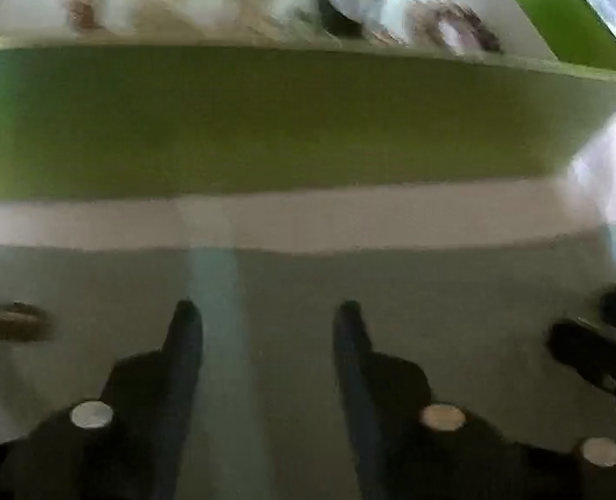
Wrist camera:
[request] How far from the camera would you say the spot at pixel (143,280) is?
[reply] Approximately 6.5 in.
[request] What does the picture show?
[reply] Two dark gripper fingers point toward a green, box-like structure with blurry, mixed-coloured items at the top, above a grey floor with shoes at the sides.
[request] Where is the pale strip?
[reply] The pale strip is just below the green panel.
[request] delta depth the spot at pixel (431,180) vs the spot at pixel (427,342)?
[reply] Depth difference is 1.3 in.
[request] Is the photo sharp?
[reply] No, it's blurry and dim.
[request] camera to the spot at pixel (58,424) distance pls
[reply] About 2.9 in.
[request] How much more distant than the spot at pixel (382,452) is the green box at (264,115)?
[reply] Just about 3.0 in.
